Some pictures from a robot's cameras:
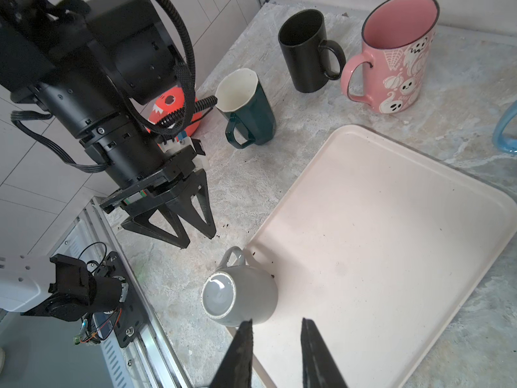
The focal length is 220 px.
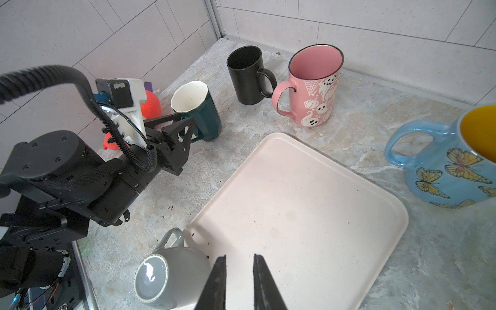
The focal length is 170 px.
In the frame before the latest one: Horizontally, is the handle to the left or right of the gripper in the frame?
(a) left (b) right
(b) right
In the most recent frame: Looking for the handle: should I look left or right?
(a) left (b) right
(b) right
